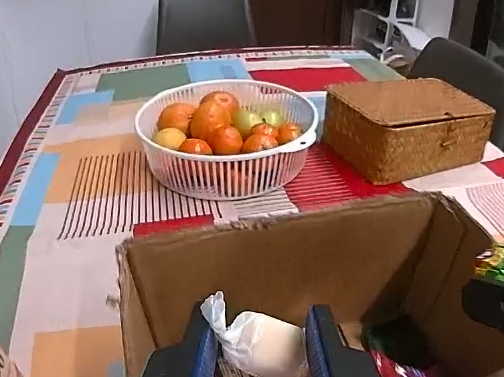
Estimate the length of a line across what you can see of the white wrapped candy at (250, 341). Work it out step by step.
Real span ≈ 1.8 cm
Edge pixels: (239, 369), (263, 313)
Span in pixels = √((263 − 239)² + (369 − 313)²) = 61 px
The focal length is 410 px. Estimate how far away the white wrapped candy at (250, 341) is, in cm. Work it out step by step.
Distance from the camera = focal length × real span / span in pixels = 410 × 1.8 / 61 = 12.1 cm
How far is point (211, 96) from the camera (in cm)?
63.5
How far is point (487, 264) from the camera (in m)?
0.144
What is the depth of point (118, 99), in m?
0.797
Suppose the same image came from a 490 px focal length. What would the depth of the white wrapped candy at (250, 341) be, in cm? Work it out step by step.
Distance from the camera = focal length × real span / span in pixels = 490 × 1.8 / 61 = 14.5 cm
